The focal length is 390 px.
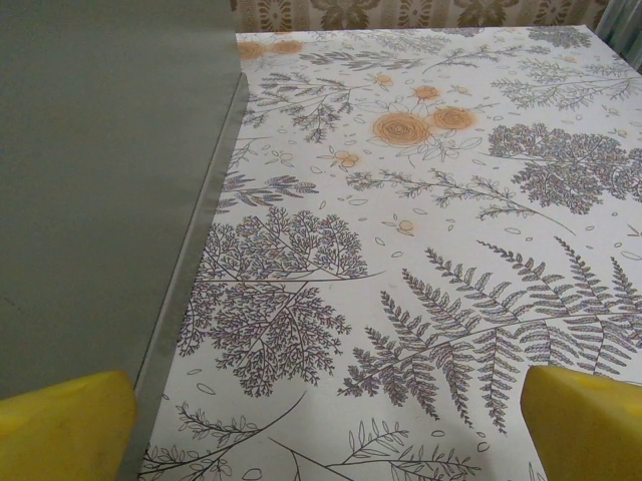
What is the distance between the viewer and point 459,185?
0.241 meters

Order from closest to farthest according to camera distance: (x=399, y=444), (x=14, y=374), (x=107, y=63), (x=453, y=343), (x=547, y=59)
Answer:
(x=14, y=374) < (x=107, y=63) < (x=399, y=444) < (x=453, y=343) < (x=547, y=59)

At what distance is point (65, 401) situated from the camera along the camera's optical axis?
0.245 feet

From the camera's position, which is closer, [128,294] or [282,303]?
[128,294]

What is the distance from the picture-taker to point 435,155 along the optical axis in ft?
0.852

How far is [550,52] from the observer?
0.354m

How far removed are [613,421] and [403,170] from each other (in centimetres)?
19.9

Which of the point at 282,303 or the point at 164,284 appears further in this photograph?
the point at 282,303

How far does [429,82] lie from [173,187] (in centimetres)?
23.7

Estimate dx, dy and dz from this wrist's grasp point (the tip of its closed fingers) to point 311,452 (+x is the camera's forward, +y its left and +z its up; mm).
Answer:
(54, 6, -45)

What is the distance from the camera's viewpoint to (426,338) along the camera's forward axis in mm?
176

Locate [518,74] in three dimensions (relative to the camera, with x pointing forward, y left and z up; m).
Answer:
(0.330, -0.165, 0.141)

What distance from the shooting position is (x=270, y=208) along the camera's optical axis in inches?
9.00

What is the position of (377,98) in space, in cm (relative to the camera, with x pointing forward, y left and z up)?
(30.5, -4.2, 11.1)

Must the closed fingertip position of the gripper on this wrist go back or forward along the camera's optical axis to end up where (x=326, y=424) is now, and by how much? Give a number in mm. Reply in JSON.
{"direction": "forward", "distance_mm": 60}

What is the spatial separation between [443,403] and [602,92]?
295 mm

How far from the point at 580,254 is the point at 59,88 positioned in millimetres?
237

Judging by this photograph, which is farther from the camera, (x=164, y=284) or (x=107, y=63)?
(x=164, y=284)

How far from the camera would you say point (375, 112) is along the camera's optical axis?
293mm

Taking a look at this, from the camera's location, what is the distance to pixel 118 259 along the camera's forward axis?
13.4 cm

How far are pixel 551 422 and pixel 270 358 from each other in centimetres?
11.4

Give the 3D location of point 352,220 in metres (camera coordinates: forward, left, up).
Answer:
(0.222, -0.016, 0.011)

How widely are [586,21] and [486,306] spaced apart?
39.2 centimetres

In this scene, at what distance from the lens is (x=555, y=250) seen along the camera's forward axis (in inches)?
8.19

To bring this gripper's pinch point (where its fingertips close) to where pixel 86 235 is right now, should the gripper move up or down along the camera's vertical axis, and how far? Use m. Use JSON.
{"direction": "up", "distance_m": 0.037}

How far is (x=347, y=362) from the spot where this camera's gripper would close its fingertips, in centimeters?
7.9

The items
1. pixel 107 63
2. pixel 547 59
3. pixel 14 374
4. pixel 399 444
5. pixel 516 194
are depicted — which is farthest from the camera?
pixel 547 59
